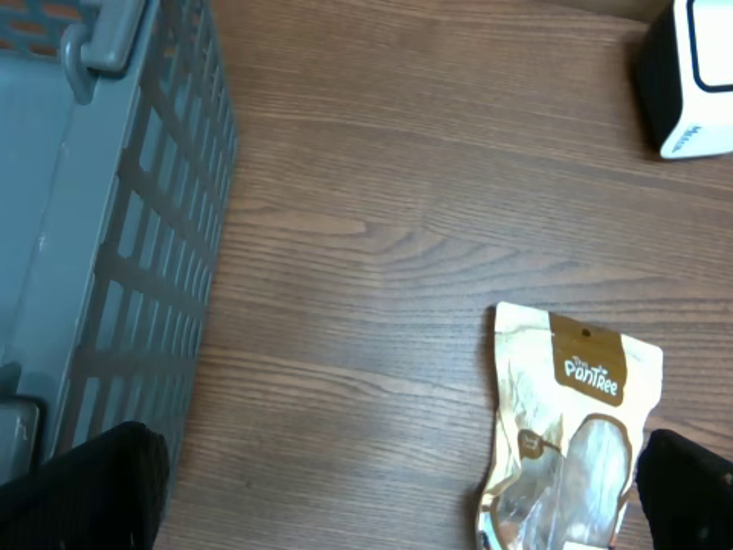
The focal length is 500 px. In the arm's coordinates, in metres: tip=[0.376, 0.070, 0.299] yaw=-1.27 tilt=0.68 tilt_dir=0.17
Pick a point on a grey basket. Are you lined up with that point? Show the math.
Grey basket: pixel (84, 173)
Going straight down, the gripper lands at: (356, 401)
Error right in the image ≈ -0.093 m
Error up in the image ≈ 0.077 m
Image right, in the arm's axes = (cos(yaw), sin(yaw)) = (cos(-1.27), sin(-1.27)) = (0.296, -0.955)
Image up, in the arm's axes = (-sin(yaw), cos(yaw)) = (0.955, 0.296)
Move = error right × image right + error up × image up = -0.093 × (0.296, -0.955) + 0.077 × (0.955, 0.296) = (0.046, 0.112) m
Target = tip + move = (0.376, 0.070) + (0.046, 0.112) = (0.422, 0.182) m
Length of the move = √(0.046² + 0.112²) = 0.121 m
Lined up (within 0.02 m)? 0.121 ≥ 0.02, so no
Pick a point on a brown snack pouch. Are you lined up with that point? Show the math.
Brown snack pouch: pixel (581, 373)
Going straight down, the gripper lands at: (356, 401)
Error right in the image ≈ 0.166 m
Error up in the image ≈ 0.022 m
Image right, in the arm's axes = (cos(yaw), sin(yaw)) = (cos(-1.27), sin(-1.27)) = (0.296, -0.955)
Image up, in the arm's axes = (-sin(yaw), cos(yaw)) = (0.955, 0.296)
Move = error right × image right + error up × image up = 0.166 × (0.296, -0.955) + 0.022 × (0.955, 0.296) = (0.070, -0.152) m
Target = tip + move = (0.376, 0.070) + (0.070, -0.152) = (0.446, -0.082) m
Length of the move = √(0.070² + (-0.152)²) = 0.167 m
Lined up (within 0.02 m)? 0.167 ≥ 0.02, so no
